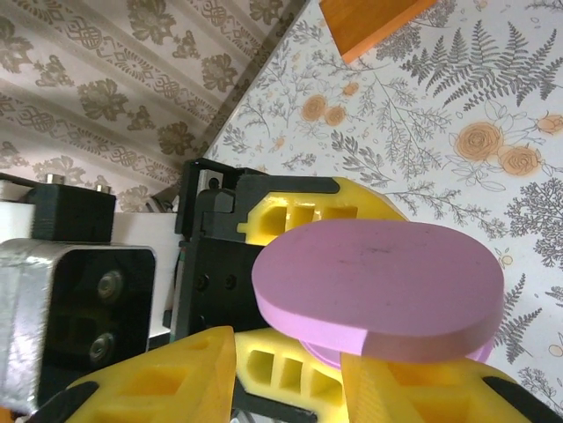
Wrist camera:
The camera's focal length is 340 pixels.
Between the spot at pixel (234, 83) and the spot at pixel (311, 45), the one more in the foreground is the spot at pixel (311, 45).
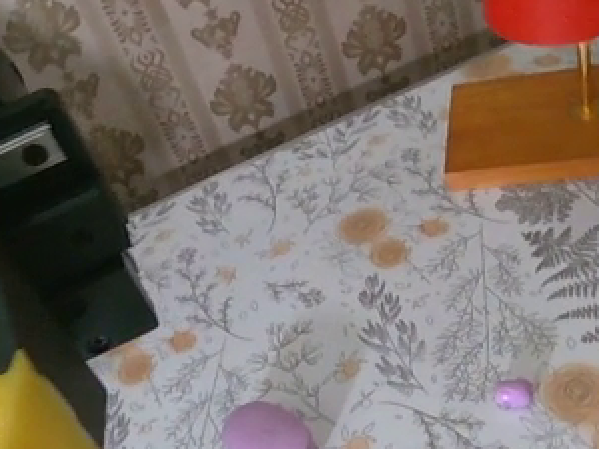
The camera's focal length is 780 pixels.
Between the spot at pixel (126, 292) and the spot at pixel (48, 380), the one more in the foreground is the spot at pixel (48, 380).
